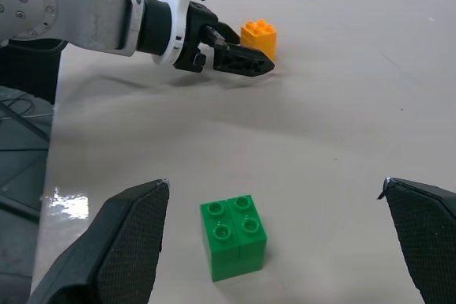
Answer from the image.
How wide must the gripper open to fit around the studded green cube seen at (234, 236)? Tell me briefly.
Edge to edge, the studded green cube seen at (234, 236) spans 3.3 cm.
